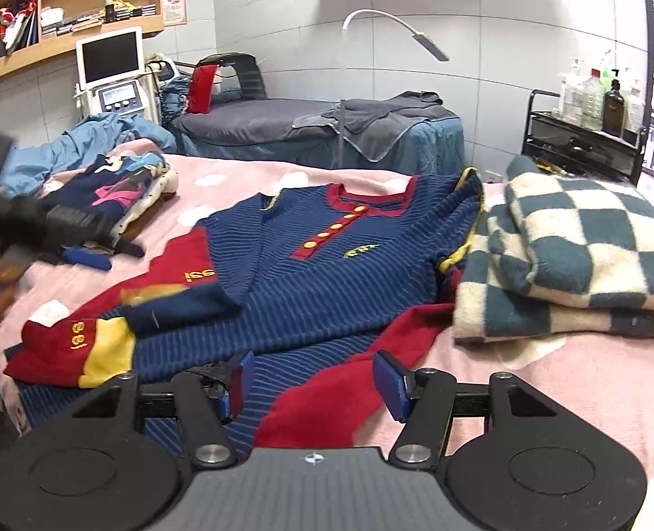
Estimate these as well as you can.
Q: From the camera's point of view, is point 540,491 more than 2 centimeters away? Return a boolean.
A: true
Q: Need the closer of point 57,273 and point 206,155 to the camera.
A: point 57,273
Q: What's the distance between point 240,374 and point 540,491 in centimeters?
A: 9.0 centimeters
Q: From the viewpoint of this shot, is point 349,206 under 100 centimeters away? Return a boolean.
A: true
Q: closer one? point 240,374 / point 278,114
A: point 240,374
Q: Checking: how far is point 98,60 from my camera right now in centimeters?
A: 124.0 centimeters
